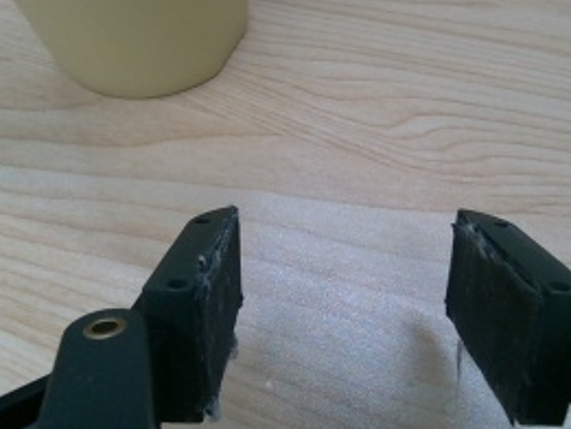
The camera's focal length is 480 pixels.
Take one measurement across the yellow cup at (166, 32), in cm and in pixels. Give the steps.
Real size: about 6.4 cm
Edges: (38, 32), (241, 32)
Size in pixels = 241 - 38 = 203 px
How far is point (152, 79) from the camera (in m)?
0.154
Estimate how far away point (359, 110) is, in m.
0.158
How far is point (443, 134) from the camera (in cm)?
15.1
